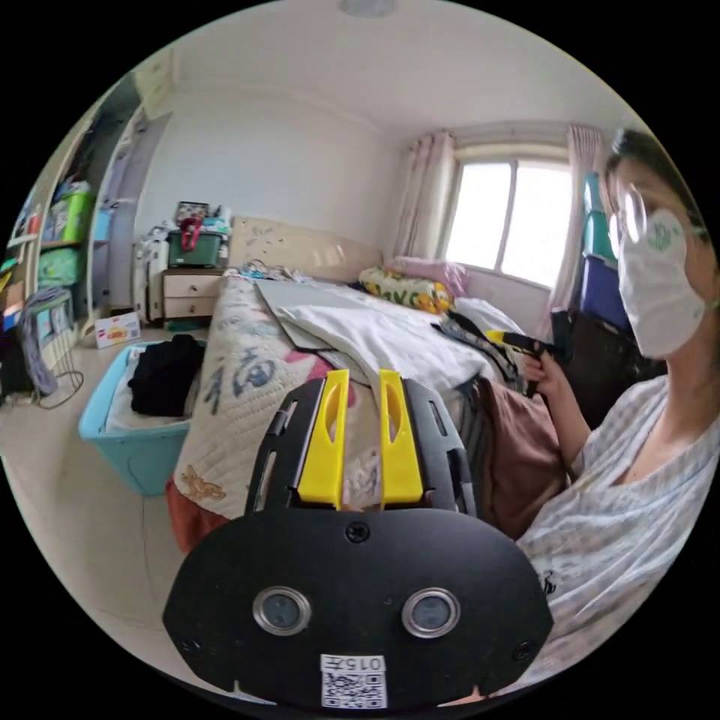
**Question:** Report the depth value at the spot at column 530, row 478.
**Answer:** Close to 37.8 cm.

**Question:** Could you estimate how far the spot at column 360, row 400 is from the camera?
**Answer:** Roughly 29.2 cm from the viewpoint.

**Question:** Compare the spot at column 409, row 514 with the spot at column 490, row 298: which one is closer to the camera?
**Answer:** The spot at column 409, row 514 is closer to the camera.

**Question:** Has the spot at column 433, row 298 got more than 500 cm of space between it and the camera?
**Answer:** No

**Question:** camera distance: the spot at column 391, row 234 less than the spot at column 339, row 364?
**Answer:** No

